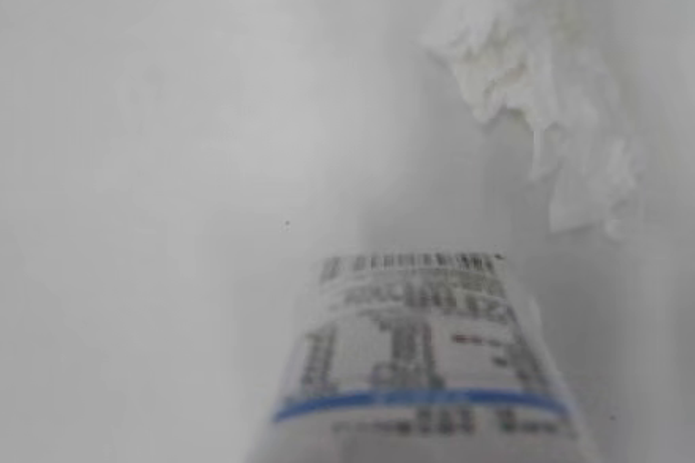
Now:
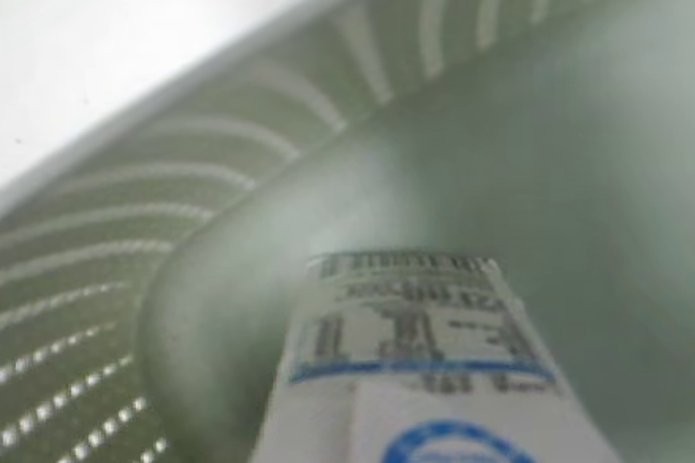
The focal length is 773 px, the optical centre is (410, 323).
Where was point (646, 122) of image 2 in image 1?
out of view
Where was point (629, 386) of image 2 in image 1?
out of view
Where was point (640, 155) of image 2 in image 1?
out of view
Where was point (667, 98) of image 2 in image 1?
out of view
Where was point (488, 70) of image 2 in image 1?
out of view
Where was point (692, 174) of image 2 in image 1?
out of view
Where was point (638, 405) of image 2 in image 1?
out of view
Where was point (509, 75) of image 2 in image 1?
out of view
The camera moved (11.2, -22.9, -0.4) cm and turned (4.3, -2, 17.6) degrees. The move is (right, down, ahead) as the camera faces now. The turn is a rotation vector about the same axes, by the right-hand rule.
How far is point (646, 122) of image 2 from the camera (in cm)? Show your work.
Same point in image 1: out of view, so can't triangulate
Estimated depth ≈ 15.9 cm
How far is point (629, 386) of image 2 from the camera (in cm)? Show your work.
Same point in image 1: out of view, so can't triangulate
Estimated depth ≈ 17.6 cm
